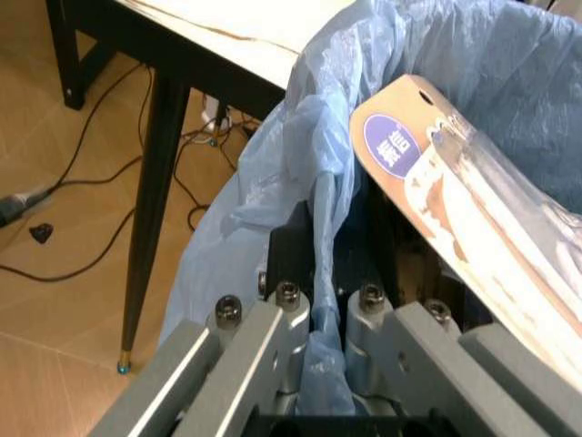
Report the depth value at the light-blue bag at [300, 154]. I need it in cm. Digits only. 11.2
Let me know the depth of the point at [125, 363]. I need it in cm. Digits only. 75.6
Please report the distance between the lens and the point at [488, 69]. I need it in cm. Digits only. 15.5
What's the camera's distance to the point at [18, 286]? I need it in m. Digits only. 0.792
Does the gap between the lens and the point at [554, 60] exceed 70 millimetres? yes
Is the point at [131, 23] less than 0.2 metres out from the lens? no
